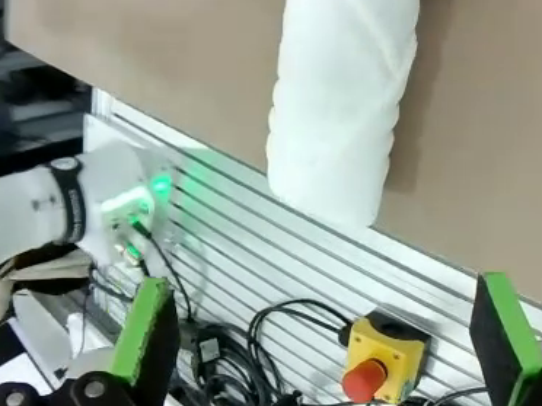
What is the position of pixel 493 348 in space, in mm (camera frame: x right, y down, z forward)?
(56, 38, 124)

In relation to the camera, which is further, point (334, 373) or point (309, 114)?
point (334, 373)

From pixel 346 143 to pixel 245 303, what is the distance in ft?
1.578

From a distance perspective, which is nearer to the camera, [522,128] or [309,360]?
[522,128]

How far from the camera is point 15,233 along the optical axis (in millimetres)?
662

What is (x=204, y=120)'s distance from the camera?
0.489 metres

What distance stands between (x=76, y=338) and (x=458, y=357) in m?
0.872

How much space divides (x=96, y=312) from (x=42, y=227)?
0.405m

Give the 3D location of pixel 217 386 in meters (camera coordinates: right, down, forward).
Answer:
(-0.089, 0.294, 0.815)

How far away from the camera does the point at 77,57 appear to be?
2.045 feet

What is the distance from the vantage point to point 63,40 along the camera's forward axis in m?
0.643

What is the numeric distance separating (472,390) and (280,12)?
0.437 metres

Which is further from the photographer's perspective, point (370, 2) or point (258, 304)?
point (258, 304)

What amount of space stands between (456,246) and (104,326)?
87.6 centimetres

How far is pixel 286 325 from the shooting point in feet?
2.311

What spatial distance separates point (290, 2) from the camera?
0.293m

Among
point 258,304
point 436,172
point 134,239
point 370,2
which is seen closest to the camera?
point 370,2

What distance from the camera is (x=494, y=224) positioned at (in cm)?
32.8

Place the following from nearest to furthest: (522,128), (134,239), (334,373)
1. (522,128)
2. (334,373)
3. (134,239)

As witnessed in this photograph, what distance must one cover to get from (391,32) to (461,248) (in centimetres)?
15.8

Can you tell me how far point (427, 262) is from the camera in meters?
0.539

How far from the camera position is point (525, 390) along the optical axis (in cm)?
10.2

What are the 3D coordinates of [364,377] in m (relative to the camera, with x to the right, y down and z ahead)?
(0.093, 0.181, 0.519)
